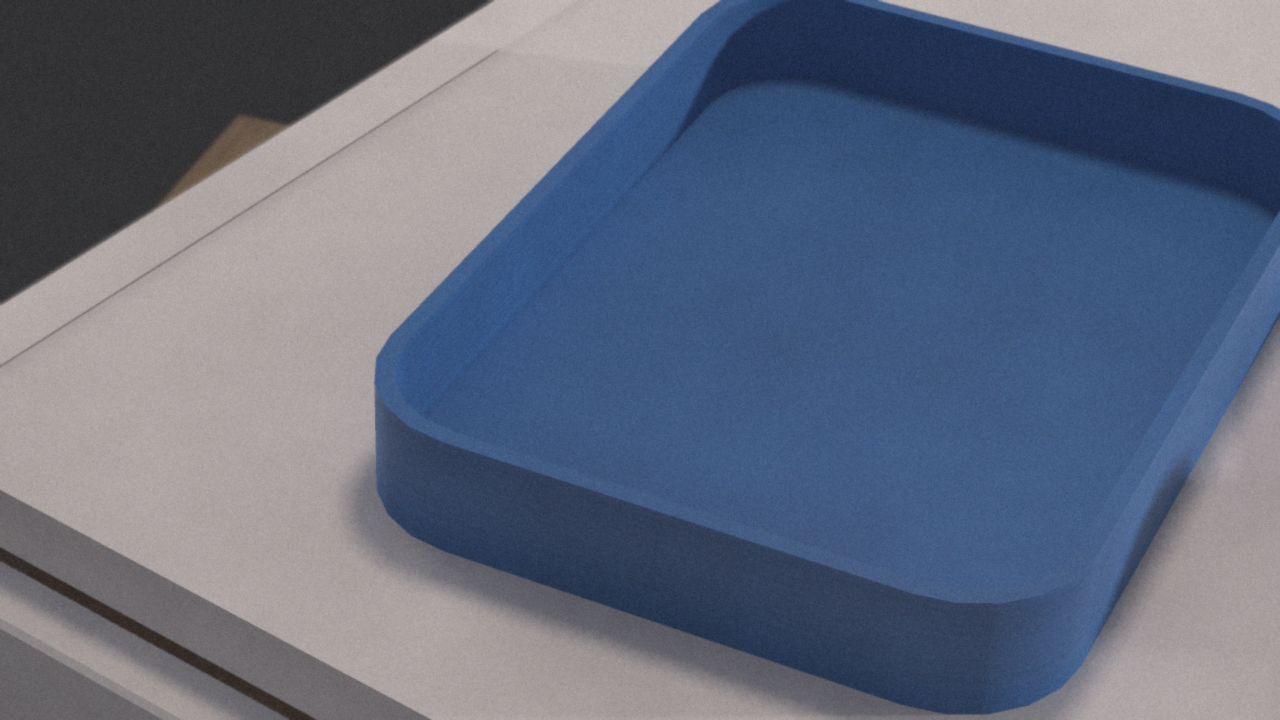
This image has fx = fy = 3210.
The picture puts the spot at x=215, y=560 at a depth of 498 mm.
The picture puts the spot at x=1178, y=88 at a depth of 583 mm.
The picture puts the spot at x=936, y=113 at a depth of 608 mm.
